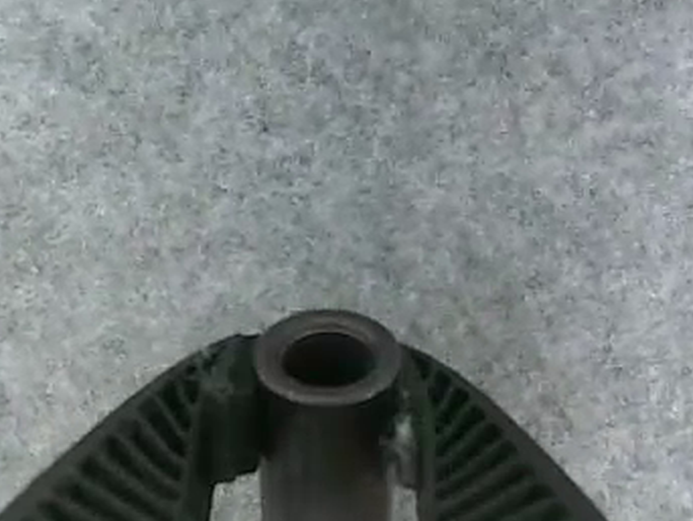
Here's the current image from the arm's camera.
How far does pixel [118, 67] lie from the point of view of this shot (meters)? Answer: 0.240 meters
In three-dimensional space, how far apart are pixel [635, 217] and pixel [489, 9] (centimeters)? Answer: 6.8 centimeters
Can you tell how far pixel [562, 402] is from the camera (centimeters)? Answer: 25.0 centimeters
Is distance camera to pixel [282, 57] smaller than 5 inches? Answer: no
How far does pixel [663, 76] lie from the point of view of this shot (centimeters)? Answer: 23.7 centimeters
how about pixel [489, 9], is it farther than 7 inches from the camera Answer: yes
